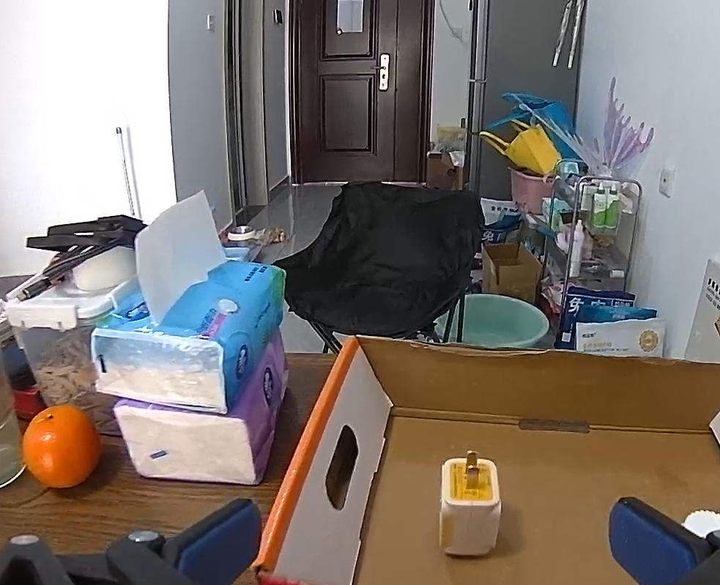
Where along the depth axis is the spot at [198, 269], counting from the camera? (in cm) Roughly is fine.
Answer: 38 cm.
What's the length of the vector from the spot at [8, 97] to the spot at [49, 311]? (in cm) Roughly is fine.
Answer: 283 cm.
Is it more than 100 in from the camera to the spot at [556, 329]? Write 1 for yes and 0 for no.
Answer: 0
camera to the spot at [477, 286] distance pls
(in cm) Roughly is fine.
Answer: 237 cm.
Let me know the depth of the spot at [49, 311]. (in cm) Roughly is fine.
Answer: 36 cm.
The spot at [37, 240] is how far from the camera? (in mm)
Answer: 388 mm.
